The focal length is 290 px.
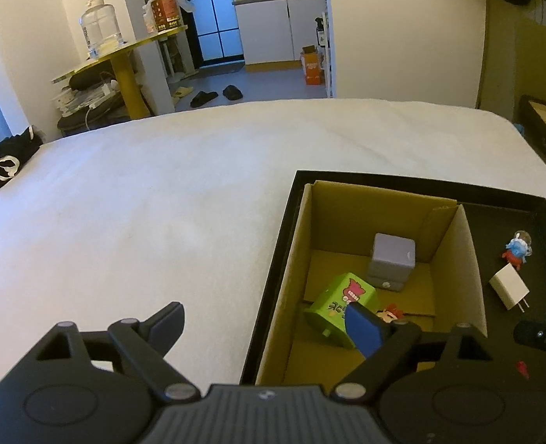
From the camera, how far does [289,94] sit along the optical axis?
1963 millimetres

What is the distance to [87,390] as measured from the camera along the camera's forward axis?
0.049 m

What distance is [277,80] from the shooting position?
2244mm

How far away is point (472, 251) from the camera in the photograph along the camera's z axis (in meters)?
0.200

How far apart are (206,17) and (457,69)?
256.9cm

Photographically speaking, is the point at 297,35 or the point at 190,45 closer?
the point at 297,35

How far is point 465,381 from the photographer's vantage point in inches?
2.09

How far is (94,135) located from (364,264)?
34.70 inches

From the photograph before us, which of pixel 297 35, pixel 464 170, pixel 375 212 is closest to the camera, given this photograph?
pixel 375 212

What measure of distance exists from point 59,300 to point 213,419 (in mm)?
413

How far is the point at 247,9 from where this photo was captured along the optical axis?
2.114 meters

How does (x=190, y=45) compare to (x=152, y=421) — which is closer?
(x=152, y=421)

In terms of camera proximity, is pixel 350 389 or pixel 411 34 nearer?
pixel 350 389

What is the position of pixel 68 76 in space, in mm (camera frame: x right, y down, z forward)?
(-654, -482, 677)

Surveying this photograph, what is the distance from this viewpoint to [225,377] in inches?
9.51

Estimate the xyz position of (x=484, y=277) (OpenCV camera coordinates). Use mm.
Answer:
(254, 62, 277)

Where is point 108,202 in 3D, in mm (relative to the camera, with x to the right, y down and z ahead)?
(-306, -40, 481)

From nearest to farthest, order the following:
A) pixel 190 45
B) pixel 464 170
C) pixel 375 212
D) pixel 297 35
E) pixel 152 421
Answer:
pixel 152 421 < pixel 375 212 < pixel 464 170 < pixel 297 35 < pixel 190 45

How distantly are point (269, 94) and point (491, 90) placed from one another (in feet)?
5.020

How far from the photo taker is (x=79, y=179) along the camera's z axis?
57.8cm

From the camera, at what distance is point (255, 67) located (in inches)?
99.44

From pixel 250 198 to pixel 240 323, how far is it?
0.201 metres

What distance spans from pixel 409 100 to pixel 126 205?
5.328ft
